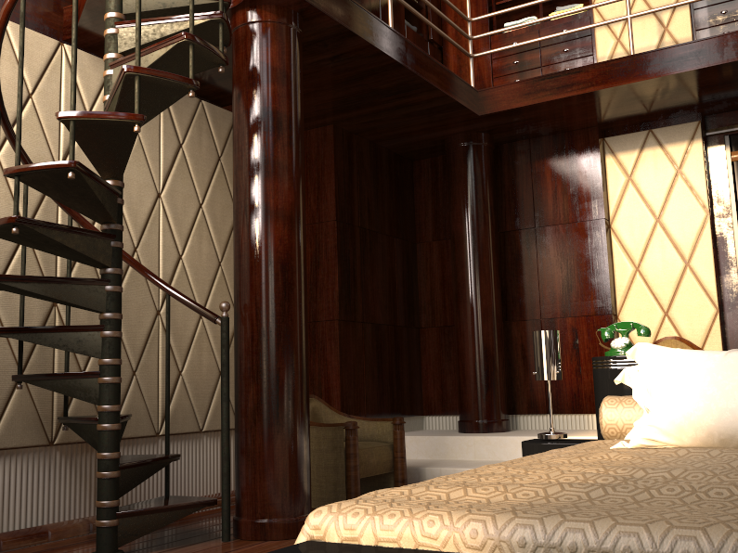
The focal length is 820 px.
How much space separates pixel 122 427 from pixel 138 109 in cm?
122

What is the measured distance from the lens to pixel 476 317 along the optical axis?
521 centimetres

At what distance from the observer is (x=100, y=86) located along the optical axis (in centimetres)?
382

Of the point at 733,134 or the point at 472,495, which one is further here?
the point at 733,134

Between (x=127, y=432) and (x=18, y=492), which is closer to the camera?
(x=18, y=492)

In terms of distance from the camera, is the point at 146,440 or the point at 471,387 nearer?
the point at 146,440

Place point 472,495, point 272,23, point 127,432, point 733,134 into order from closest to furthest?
point 472,495
point 272,23
point 127,432
point 733,134

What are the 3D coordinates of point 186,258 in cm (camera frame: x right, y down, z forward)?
(-94, -9, 420)

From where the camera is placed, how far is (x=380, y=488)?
170 inches

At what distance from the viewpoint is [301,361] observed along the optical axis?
11.0 feet

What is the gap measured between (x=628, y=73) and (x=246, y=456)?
2.98 meters

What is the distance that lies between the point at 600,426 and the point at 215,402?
2163 mm

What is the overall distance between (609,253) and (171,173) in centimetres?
277

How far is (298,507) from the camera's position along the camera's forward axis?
3261 mm

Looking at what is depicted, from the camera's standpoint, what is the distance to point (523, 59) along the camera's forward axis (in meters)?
5.79

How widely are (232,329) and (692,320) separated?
2739 mm

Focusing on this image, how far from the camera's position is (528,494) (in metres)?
1.40

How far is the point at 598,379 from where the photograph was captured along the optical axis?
3063 mm

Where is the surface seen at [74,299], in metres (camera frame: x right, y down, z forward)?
(-1.06, 0.08, 2.95)

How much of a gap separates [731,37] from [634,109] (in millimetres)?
789

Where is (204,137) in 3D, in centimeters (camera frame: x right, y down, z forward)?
(-89, -75, 441)

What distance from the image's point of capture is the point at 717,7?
515 centimetres

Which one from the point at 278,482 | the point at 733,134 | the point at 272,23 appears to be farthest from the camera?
the point at 733,134
